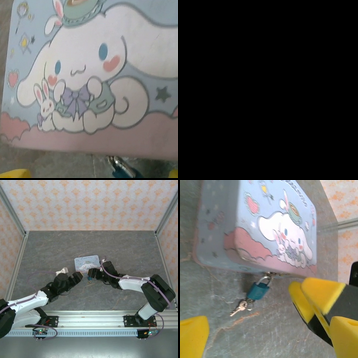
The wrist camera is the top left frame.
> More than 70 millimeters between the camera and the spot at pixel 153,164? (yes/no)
Yes
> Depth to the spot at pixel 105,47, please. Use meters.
0.098 meters
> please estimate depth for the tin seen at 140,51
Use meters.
0.083 meters
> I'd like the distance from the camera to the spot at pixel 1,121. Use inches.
6.4 inches
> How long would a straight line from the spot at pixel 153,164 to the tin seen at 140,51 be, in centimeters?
9.8 centimeters
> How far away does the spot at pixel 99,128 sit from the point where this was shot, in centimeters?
9.2 centimeters
